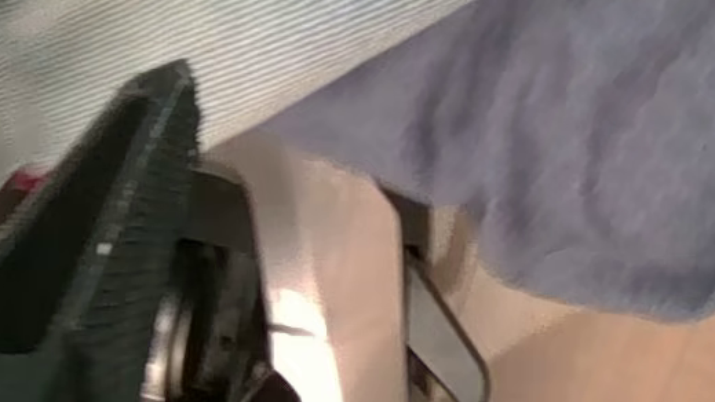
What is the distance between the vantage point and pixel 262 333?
2.018 feet

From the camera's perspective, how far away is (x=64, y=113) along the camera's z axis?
17.8 cm

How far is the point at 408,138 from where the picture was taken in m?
0.189

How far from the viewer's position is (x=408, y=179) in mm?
198

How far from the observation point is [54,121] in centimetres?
18.0

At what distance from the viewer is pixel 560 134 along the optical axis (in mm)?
176

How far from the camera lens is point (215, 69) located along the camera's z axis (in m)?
0.163

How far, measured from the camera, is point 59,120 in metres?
0.180

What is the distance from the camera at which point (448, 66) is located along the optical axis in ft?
0.572
